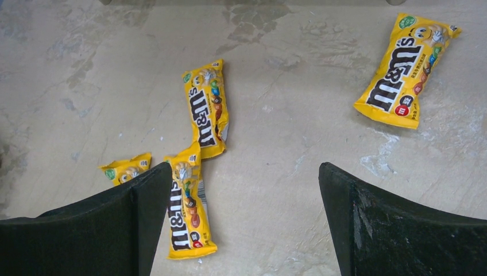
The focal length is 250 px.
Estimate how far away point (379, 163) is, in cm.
26.4
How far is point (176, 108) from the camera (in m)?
0.347
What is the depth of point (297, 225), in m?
0.273
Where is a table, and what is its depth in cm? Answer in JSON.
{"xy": [288, 114], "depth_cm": 30.3}
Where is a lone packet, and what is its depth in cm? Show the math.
Position in the image: (402, 72)
Edge pixels: (382, 122), (429, 19)
Size in the image = √((429 − 382)² + (122 − 19)²) = 113 px
Real size ≈ 11.7 cm
Distance from the camera = focal length × real size ÷ size in the image = 250 × 11.7 ÷ 113 = 25.9 cm
